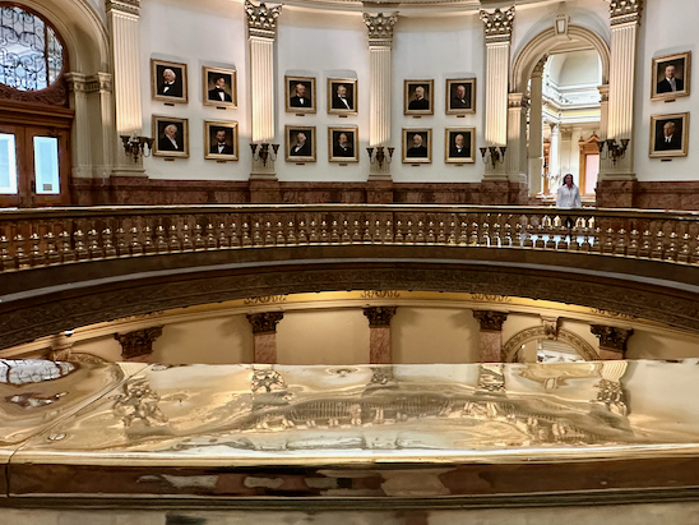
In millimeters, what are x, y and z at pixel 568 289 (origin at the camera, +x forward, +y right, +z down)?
(9111, 3598, 428)

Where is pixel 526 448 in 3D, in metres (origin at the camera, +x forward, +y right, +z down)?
(0.81, 0.25, 0.26)

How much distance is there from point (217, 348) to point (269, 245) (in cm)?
222

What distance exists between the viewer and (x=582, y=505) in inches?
32.3

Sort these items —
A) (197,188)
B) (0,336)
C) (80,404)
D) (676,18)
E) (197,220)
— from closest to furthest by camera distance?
1. (80,404)
2. (0,336)
3. (197,220)
4. (676,18)
5. (197,188)

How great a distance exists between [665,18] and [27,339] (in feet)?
43.8

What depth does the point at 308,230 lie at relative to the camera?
1047 centimetres

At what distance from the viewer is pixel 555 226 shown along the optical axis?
31.3 feet

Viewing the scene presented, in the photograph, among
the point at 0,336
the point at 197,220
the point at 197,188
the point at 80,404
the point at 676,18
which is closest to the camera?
the point at 80,404

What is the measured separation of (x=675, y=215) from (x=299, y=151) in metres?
9.76

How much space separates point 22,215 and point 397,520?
8008 millimetres

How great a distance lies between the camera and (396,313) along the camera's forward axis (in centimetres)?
1171

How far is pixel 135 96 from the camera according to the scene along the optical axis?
13.3 m

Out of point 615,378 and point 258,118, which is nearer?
point 615,378

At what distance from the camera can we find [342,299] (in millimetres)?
11444

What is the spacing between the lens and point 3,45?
12622 millimetres

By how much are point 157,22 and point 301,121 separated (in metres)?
4.05

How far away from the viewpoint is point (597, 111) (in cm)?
2482

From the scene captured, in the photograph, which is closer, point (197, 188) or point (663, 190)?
point (663, 190)

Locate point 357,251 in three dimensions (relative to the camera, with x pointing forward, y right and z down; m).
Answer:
(10.35, 0.20, -0.22)

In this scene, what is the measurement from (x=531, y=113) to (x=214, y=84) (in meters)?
8.43

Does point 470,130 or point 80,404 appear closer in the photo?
point 80,404

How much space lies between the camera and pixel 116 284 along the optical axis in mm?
8151
